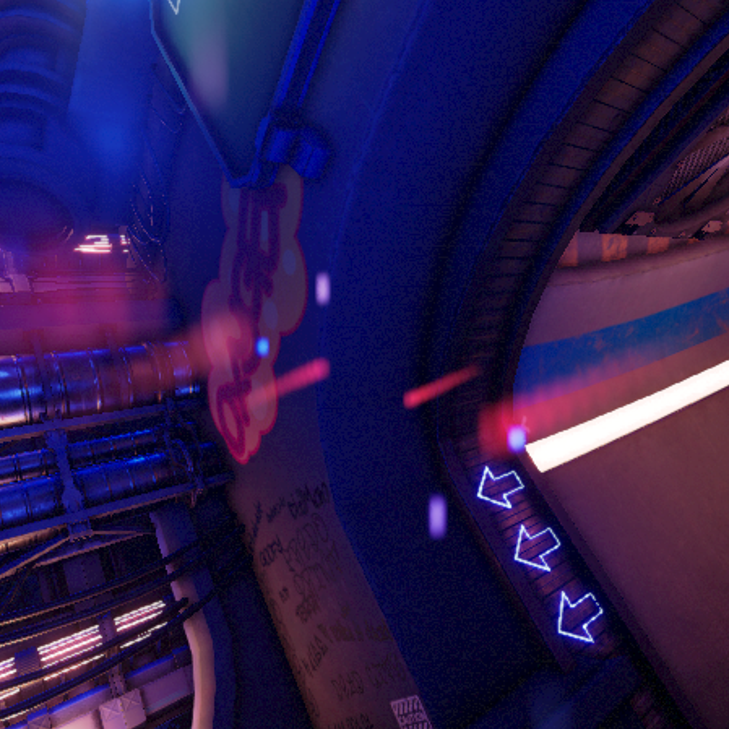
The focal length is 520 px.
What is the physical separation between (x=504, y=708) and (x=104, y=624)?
9705 mm

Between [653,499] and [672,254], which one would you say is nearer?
[653,499]

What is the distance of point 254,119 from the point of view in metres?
8.31

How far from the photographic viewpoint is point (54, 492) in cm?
1076

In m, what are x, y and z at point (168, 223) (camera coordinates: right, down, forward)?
(-4.53, -3.24, 12.26)

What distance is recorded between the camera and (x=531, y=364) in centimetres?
1298

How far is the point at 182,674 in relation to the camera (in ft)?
42.7

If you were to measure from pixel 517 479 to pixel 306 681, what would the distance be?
20.6ft

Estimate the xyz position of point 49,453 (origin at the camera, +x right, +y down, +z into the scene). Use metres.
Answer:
(-7.18, 2.07, 11.90)

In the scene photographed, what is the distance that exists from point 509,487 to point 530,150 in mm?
6756

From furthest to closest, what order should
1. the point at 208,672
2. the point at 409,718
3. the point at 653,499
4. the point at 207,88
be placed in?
the point at 653,499
the point at 208,672
the point at 207,88
the point at 409,718

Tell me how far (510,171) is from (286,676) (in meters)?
11.1

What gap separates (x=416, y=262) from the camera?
937 cm

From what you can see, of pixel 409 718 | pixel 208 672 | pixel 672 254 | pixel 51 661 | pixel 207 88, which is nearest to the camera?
pixel 409 718

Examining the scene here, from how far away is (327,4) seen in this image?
265 inches

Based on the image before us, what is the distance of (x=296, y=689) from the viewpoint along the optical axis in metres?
11.1

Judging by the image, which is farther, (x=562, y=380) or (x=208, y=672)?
(x=562, y=380)

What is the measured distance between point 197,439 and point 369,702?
22.7 ft

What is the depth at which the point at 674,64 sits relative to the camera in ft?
27.2

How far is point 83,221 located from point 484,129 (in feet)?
29.8

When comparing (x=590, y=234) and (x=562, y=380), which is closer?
(x=590, y=234)

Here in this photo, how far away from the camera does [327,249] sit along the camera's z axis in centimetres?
828

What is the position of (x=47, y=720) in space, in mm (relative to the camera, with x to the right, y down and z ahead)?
(-7182, 8099, 11567)
